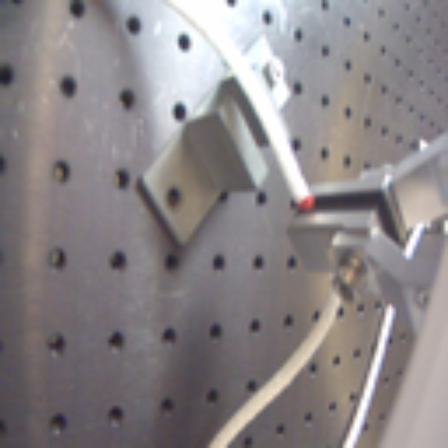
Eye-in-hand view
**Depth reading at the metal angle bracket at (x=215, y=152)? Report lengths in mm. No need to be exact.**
153

